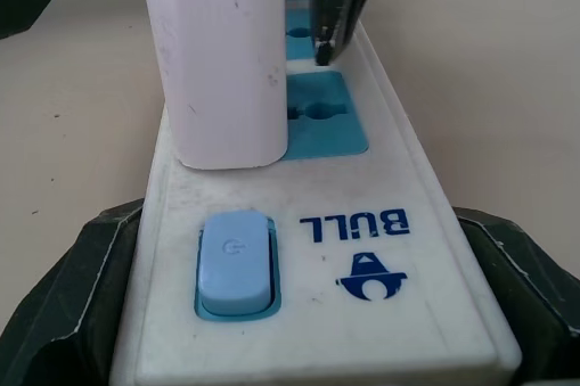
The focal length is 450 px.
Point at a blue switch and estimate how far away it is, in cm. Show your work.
Position in the image: (234, 264)
Edge pixels: (198, 262), (270, 262)
Apparent span = 270 − 198 = 72 px
True span ≈ 1.1 cm
Distance = focal length × true span ÷ apparent span = 450 × 1.1 ÷ 72 = 6.9 cm
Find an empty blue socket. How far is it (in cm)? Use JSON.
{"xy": [323, 115], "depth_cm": 10.6}
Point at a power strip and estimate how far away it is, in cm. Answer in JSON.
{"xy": [385, 320], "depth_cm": 6.5}
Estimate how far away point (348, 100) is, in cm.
10.5
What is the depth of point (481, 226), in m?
0.076
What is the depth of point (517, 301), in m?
0.065
